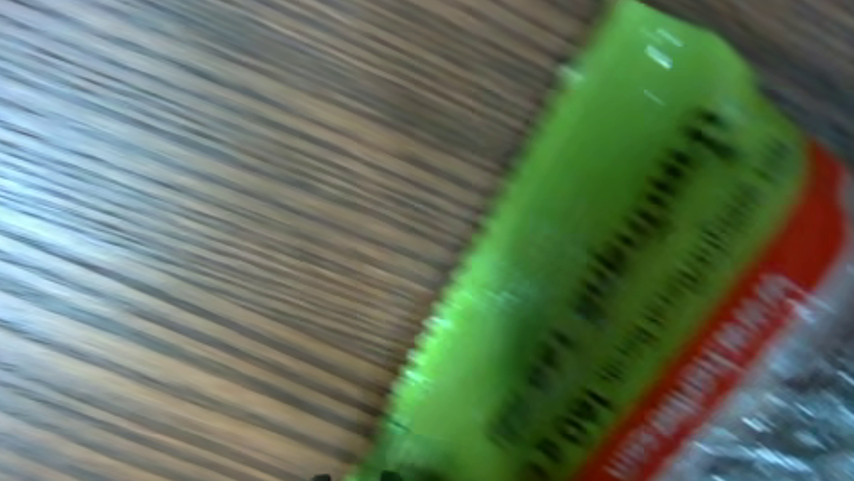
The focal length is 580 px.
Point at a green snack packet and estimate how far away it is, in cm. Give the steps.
Location: (670, 196)
Endpoints: (455, 274), (709, 411)
Span in pixels = √((709 − 455)² + (411 − 274)²) = 289 px
Actual span ≈ 3.9 cm
Depth = focal length × actual span ÷ span in pixels = 580 × 3.9 ÷ 289 = 7.8 cm
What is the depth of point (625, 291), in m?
0.076
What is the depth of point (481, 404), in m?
0.086
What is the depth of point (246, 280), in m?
0.091
